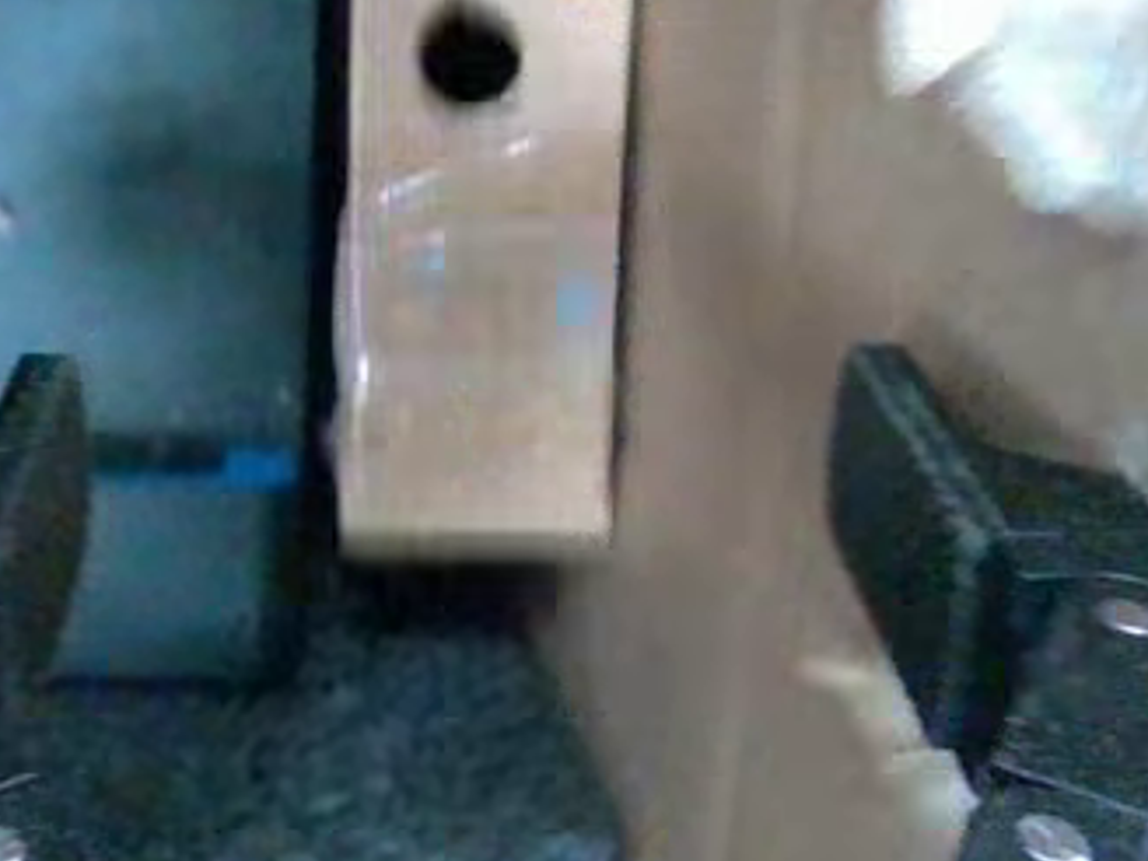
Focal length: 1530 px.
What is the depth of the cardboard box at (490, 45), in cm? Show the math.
Actual size ≈ 4.7 cm
Endpoints: (351, 43), (628, 47)
Size in the image = √((628 - 351)² + (47 - 43)²) = 277 px
Distance = focal length × actual size / size in the image = 1530 × 4.7 / 277 = 26.0 cm
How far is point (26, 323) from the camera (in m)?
0.297
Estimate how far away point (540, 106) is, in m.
0.260
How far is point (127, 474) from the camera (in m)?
0.299
